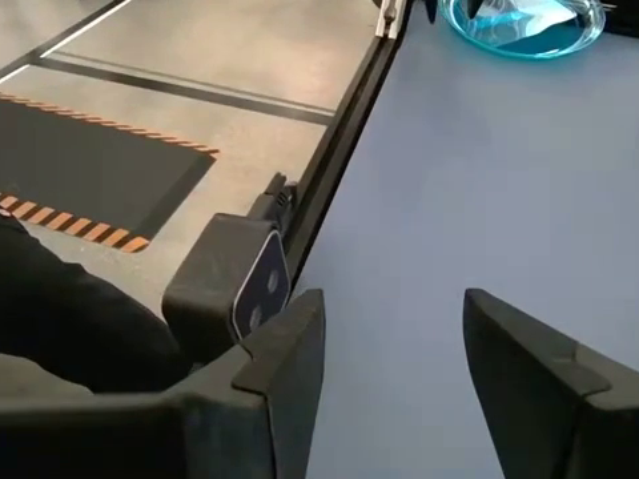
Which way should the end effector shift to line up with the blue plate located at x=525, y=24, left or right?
right

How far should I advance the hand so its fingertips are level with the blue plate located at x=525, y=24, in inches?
14

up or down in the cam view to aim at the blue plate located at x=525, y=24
up

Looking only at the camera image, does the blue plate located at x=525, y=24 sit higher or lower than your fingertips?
higher

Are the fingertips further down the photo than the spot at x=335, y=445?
no

